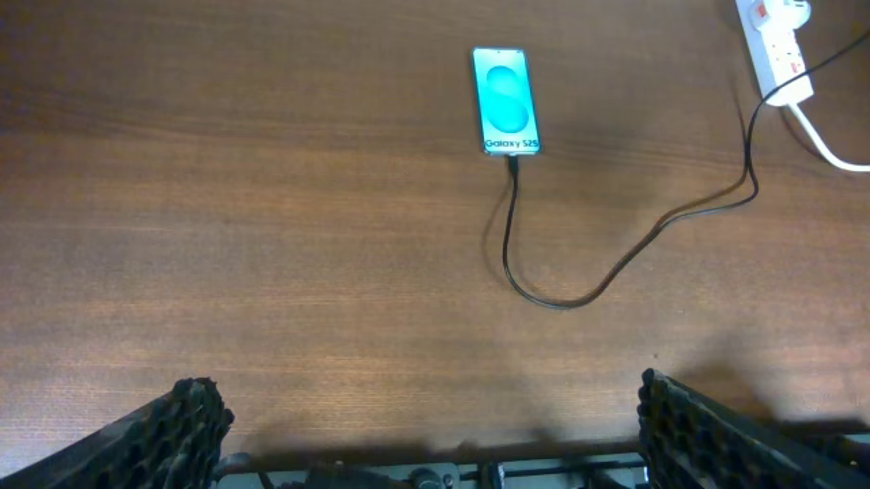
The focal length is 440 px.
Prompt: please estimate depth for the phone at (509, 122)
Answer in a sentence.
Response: Relative to the camera, the phone at (509, 122) sits at a depth of 52.5 centimeters.

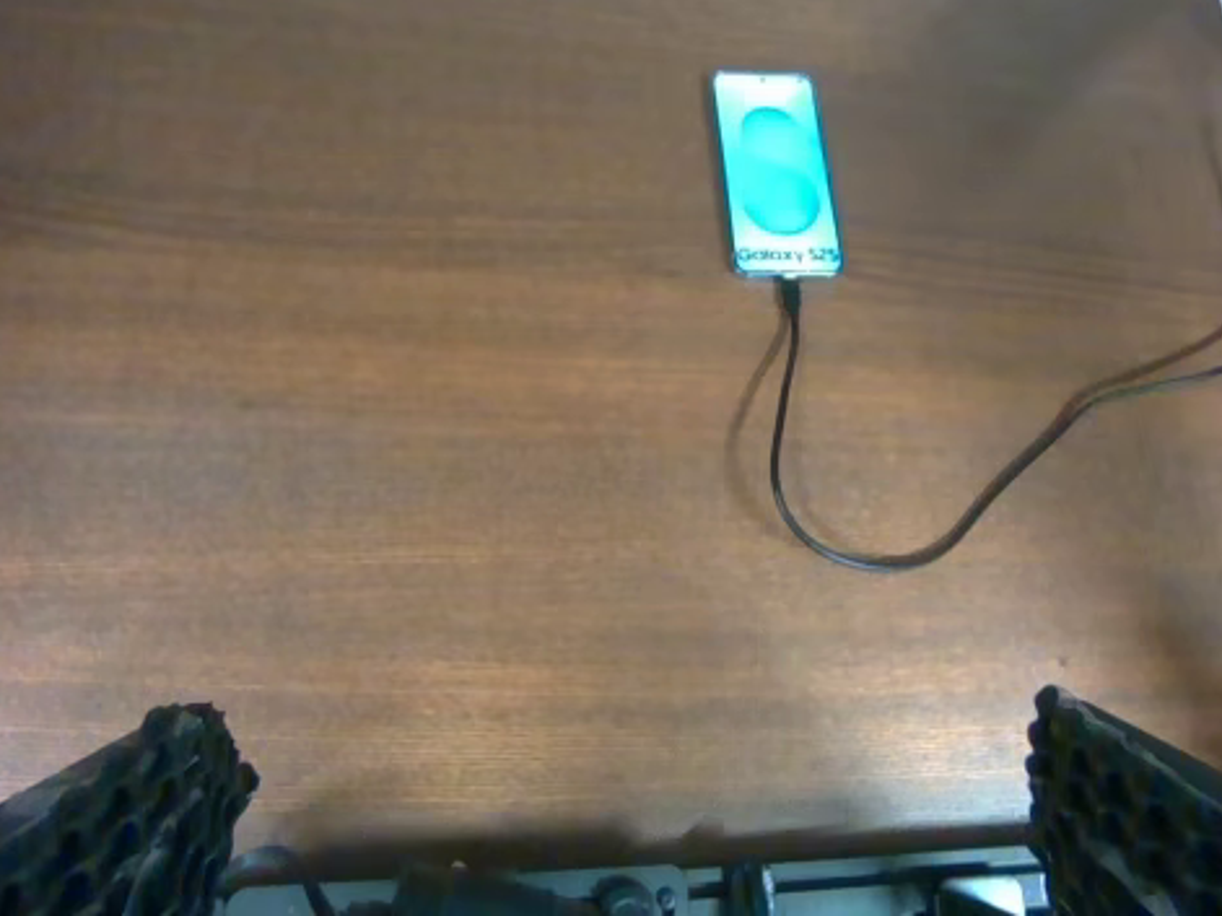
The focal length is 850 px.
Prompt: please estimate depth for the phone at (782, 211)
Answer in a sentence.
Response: Relative to the camera, the phone at (782, 211) sits at a depth of 52.6 centimeters.

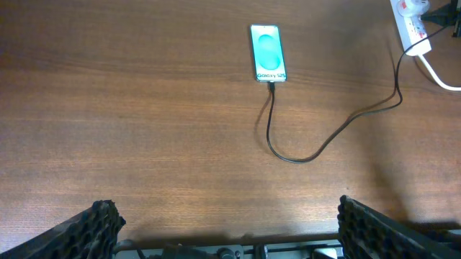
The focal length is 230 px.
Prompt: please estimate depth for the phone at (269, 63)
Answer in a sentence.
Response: Relative to the camera, the phone at (269, 63) sits at a depth of 52.6 centimeters.

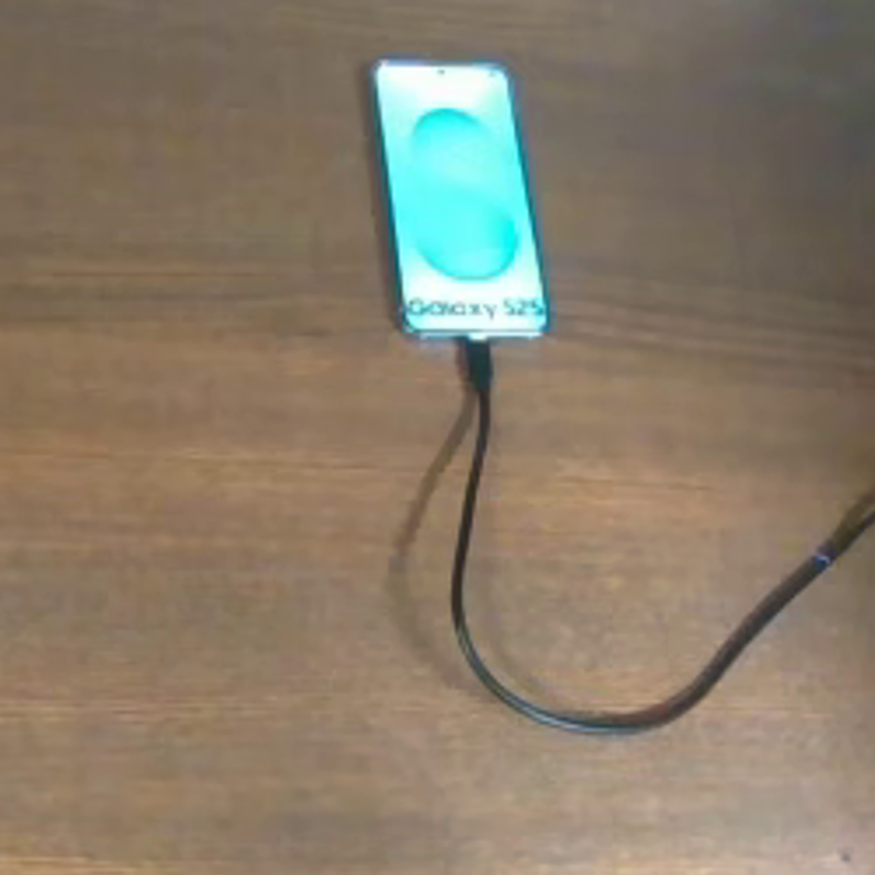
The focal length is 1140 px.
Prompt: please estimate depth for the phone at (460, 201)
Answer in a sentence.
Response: Relative to the camera, the phone at (460, 201) sits at a depth of 53.3 centimeters.

